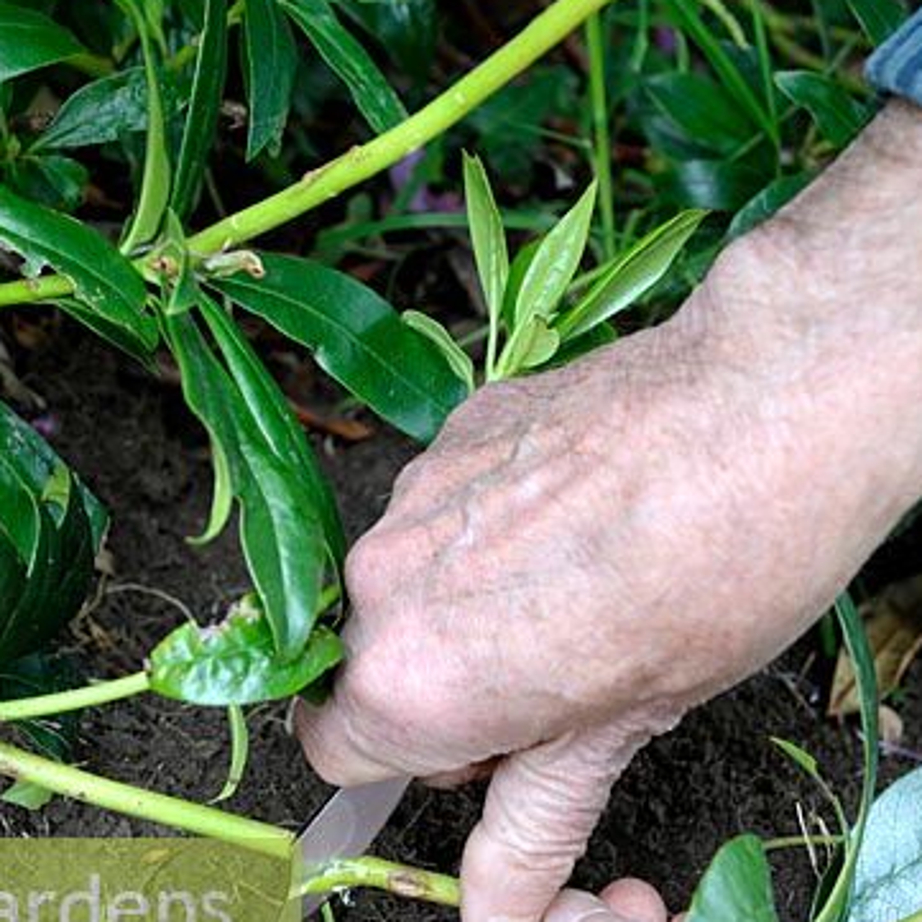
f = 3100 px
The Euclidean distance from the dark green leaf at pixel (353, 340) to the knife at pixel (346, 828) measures 10.4 centimeters.
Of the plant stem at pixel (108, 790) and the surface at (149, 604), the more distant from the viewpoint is the surface at (149, 604).
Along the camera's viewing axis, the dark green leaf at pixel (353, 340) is 64.8 centimeters out.
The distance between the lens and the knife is 65.9 centimeters.
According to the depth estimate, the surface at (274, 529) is 60.9 centimeters from the camera.
